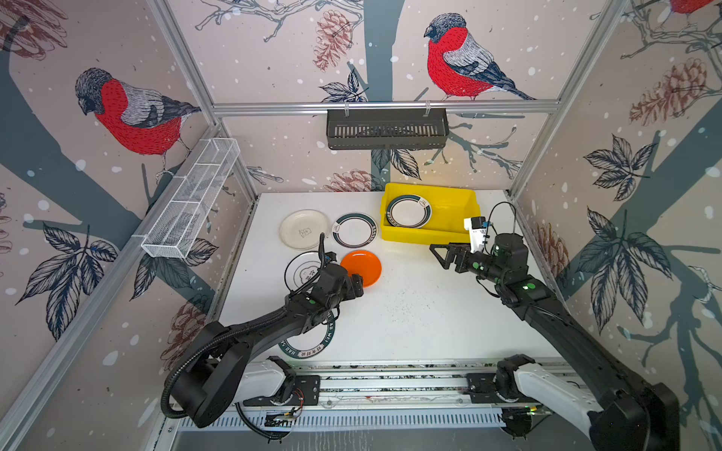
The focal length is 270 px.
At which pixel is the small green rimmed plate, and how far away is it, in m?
(353, 230), 1.110 m
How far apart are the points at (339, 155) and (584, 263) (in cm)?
94.8
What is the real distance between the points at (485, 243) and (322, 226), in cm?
66.0
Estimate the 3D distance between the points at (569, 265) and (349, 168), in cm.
90.0
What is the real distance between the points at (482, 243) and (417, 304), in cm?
33.7
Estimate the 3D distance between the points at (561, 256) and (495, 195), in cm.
38.5
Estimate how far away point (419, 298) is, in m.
0.924
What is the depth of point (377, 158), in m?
1.169
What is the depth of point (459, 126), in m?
1.059
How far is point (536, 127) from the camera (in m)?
1.052
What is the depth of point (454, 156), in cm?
115.9
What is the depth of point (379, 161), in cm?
118.3
